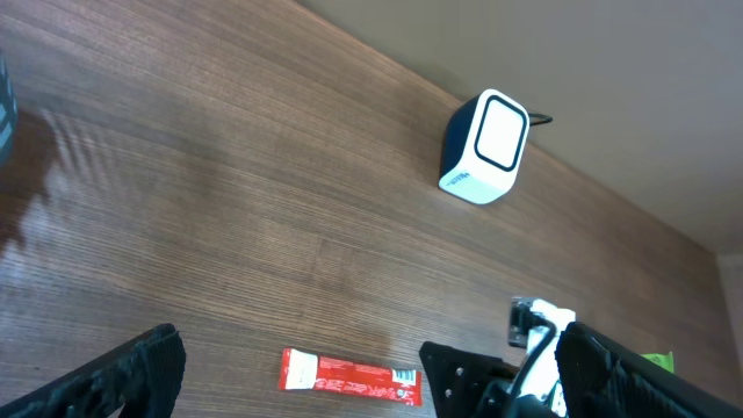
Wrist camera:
Input: My fingers vs the red packet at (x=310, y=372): how far apart, left to right?
(A) 57mm left
(B) 57mm right
Output: A
Input: How far in front of the end effector tip, along its axis, is the red packet?
(A) 176mm
(B) 342mm
(C) 90mm
(D) 46mm
Output: A
